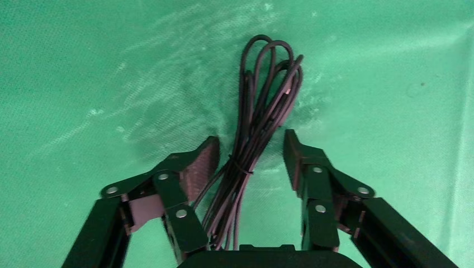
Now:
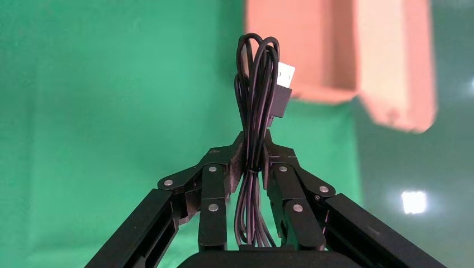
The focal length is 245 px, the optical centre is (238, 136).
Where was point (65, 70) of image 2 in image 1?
out of view
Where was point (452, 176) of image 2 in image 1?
out of view
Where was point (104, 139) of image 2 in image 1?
out of view
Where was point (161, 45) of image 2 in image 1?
out of view
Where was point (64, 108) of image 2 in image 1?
out of view
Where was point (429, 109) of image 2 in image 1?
out of view
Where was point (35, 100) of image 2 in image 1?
out of view
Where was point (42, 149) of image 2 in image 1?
out of view
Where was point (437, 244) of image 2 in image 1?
out of view
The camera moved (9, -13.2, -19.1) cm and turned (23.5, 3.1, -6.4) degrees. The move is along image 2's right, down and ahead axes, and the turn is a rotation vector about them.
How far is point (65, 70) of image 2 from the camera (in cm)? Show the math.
Same point in image 1: out of view, so can't triangulate
Estimated depth ≈ 33.7 cm
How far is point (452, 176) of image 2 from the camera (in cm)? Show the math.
Same point in image 1: out of view, so can't triangulate
Estimated depth ≈ 47.2 cm
